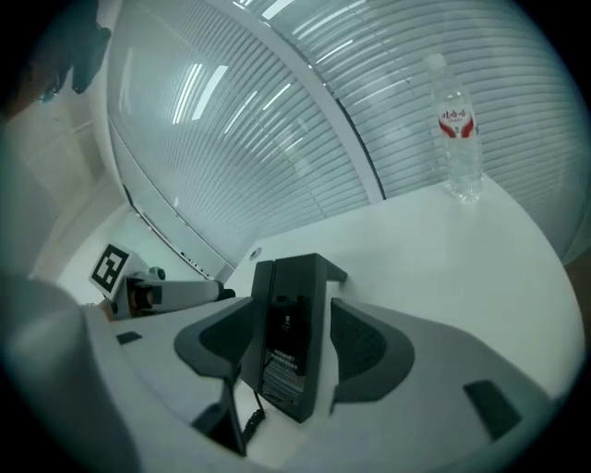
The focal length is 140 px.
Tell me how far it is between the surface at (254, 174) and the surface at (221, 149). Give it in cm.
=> 15.5 centimeters
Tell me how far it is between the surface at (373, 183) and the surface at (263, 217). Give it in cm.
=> 42.3 centimeters
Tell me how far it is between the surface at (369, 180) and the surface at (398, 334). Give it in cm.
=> 32.3 centimeters
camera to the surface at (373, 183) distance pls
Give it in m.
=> 0.289 meters
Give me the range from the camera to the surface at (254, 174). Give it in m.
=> 0.443 meters
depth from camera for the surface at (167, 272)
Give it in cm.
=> 185.9 centimeters
